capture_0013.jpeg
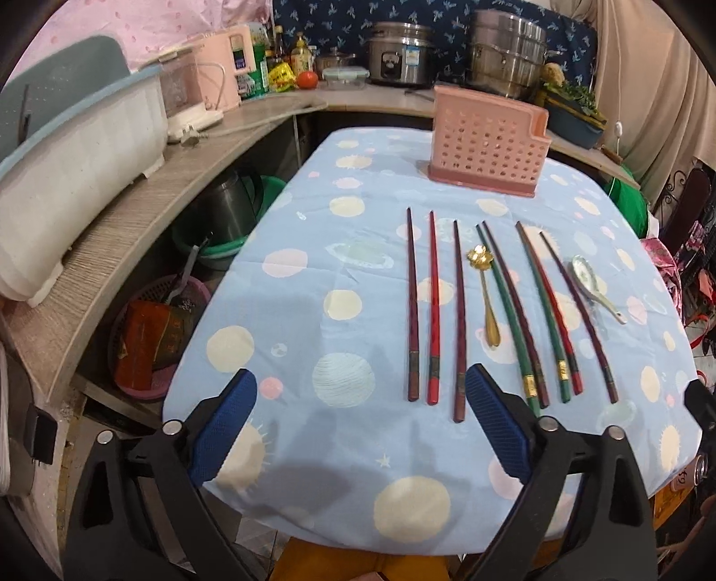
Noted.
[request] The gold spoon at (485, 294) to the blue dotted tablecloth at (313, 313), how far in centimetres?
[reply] Somewhere around 16.7cm.
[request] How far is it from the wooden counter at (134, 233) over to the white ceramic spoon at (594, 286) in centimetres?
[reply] Just about 54.7cm.
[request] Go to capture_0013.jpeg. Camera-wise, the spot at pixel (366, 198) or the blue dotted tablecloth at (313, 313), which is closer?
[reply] I'd say the blue dotted tablecloth at (313, 313).
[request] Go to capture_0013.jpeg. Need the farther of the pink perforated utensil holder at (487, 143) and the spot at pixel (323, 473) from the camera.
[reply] The pink perforated utensil holder at (487, 143), I'd say.
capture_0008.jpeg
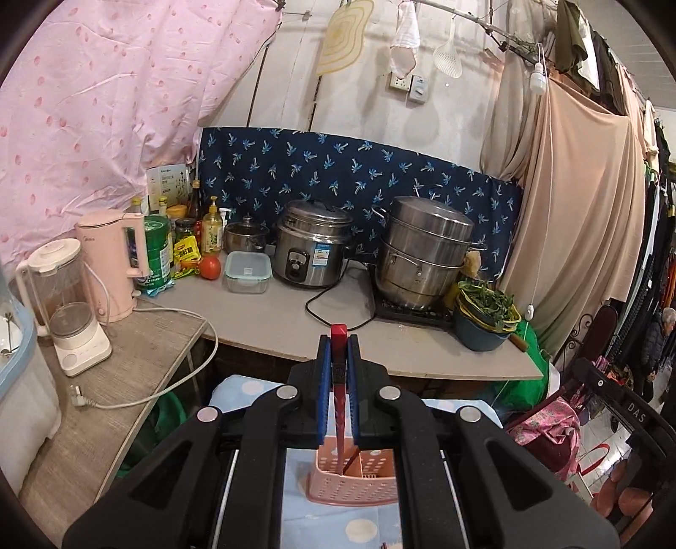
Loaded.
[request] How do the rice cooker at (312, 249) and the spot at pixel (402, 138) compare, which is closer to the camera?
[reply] The closer one is the rice cooker at (312, 249).
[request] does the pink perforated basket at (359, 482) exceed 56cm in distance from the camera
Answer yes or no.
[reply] No.
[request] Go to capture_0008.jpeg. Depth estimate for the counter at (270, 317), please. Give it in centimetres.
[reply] Depth: 68.8cm.
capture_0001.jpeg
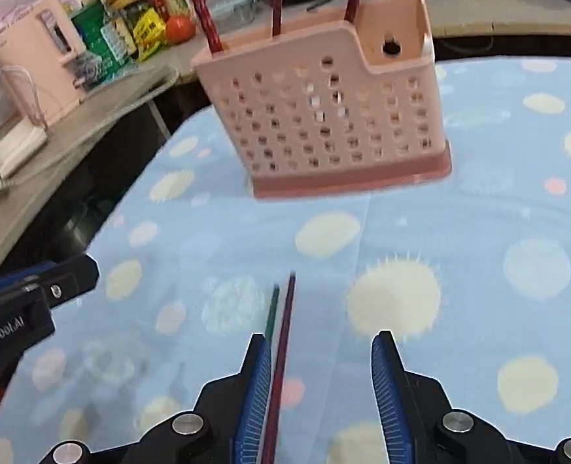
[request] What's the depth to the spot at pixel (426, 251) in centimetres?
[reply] It's about 27.0cm away.
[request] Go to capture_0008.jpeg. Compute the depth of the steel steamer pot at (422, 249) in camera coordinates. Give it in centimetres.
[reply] I'd say 70.8cm.
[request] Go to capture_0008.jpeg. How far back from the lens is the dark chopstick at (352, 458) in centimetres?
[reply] About 31.3cm from the camera.
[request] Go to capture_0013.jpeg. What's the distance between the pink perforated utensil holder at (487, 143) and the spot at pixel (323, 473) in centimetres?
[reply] The distance is about 42.8cm.
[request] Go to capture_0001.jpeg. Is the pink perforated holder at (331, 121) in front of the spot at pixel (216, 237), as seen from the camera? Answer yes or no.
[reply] Yes.
